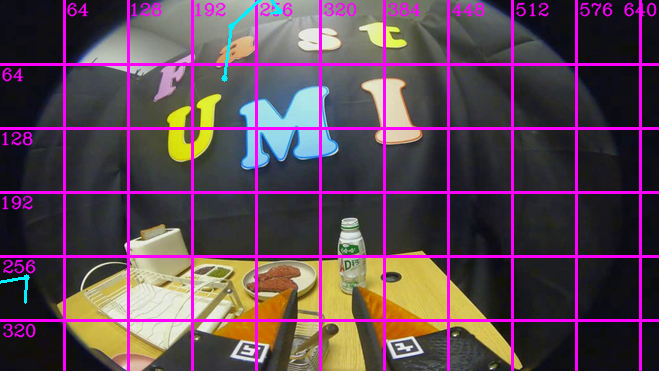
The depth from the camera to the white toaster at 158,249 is 43.7 centimetres.
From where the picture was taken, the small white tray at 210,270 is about 52.3 centimetres away.
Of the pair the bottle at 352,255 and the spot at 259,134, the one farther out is the spot at 259,134.
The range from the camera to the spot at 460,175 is 62.4 centimetres.
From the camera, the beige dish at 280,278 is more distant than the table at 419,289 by 9.3 centimetres.
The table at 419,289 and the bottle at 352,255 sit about 19.6 centimetres from each other.
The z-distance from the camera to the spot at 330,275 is 52.9 centimetres.
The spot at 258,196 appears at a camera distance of 67.1 centimetres.
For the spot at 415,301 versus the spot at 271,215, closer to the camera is the spot at 415,301.
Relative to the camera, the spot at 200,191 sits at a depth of 68.5 centimetres.
